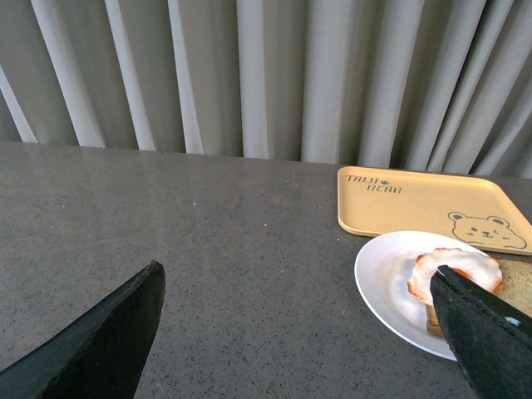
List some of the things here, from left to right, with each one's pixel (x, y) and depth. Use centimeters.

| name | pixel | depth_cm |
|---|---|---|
| white plate | [383, 267] | 43.0 |
| gray curtain | [435, 86] | 61.4 |
| yellow bear tray | [475, 212] | 56.4 |
| fried egg | [484, 270] | 36.6 |
| brown bread slice | [516, 290] | 40.8 |

